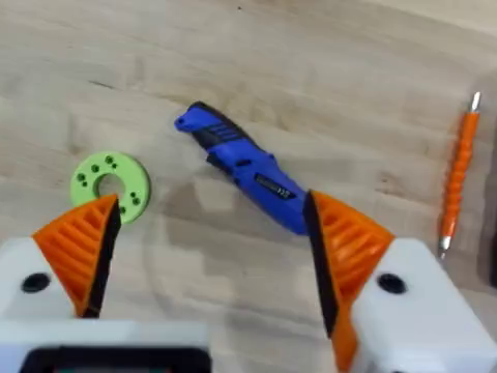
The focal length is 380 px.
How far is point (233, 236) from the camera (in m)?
0.462
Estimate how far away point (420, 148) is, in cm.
47.0
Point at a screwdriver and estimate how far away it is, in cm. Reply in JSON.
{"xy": [471, 118], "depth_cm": 46.0}
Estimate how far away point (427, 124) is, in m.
0.470
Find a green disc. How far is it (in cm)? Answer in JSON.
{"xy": [106, 164], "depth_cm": 43.8}
